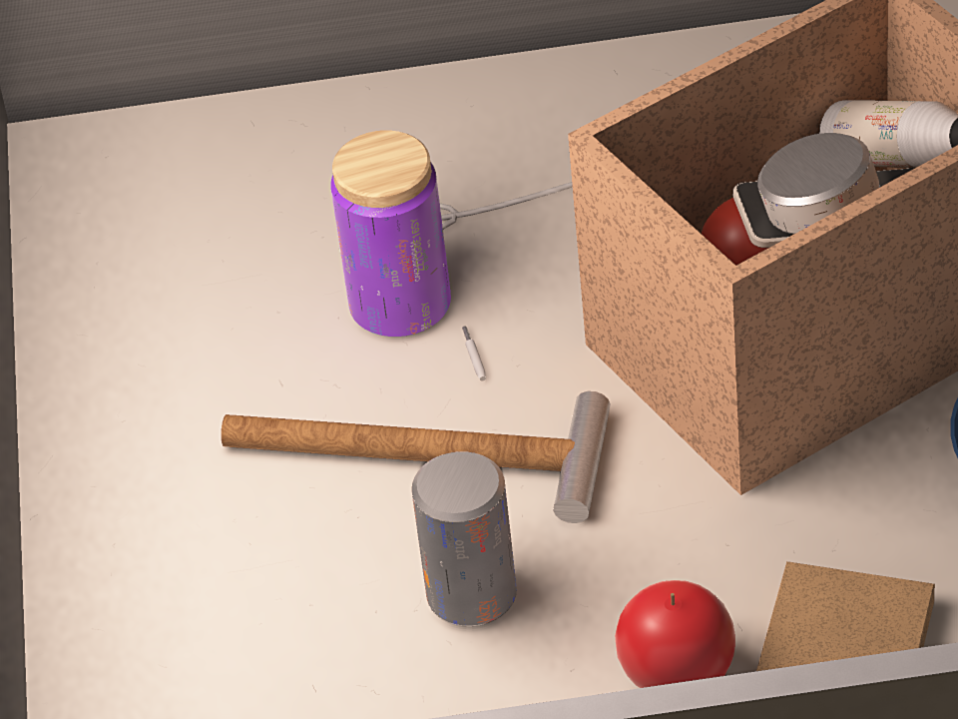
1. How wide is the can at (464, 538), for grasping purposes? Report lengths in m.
0.07
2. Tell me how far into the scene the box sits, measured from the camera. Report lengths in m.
2.47
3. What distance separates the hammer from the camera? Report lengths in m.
2.62
